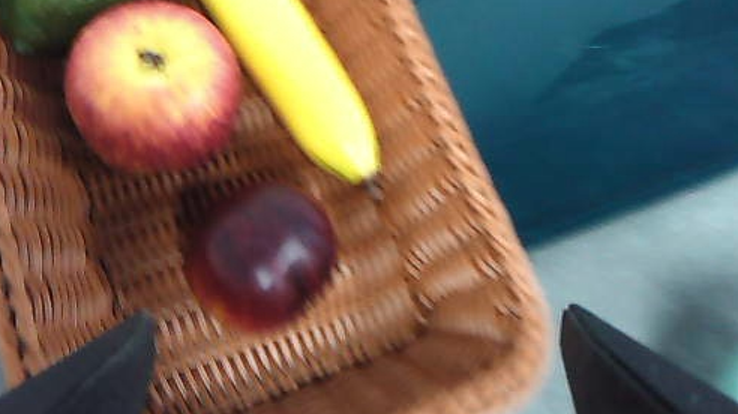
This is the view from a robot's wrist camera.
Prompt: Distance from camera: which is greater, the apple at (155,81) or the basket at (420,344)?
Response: basket

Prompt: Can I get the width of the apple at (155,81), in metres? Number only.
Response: 0.068

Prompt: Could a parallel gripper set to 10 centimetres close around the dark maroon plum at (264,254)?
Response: Yep.

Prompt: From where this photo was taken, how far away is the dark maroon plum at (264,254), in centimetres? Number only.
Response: 25.3

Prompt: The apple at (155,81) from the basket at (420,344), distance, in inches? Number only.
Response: 6.3

